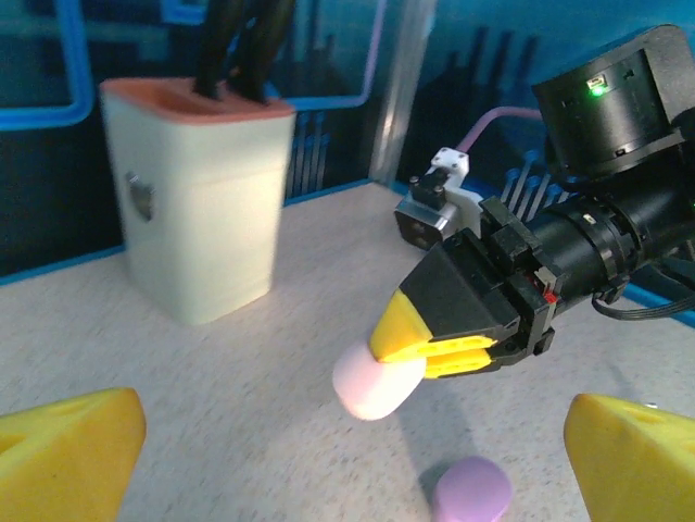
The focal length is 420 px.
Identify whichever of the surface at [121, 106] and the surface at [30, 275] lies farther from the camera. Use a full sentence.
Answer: In terms of distance to the camera, between the surface at [121, 106] and the surface at [30, 275] the larger belongs to the surface at [30, 275].
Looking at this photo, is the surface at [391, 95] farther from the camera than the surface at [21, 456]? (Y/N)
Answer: Y
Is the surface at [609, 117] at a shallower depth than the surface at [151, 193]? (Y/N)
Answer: Y
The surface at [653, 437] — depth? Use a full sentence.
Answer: From the lens, the surface at [653, 437] is about 0.065 m away.
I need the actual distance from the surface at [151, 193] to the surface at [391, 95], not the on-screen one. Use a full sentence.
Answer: The direct distance between the surface at [151, 193] and the surface at [391, 95] works out to 0.573 m.
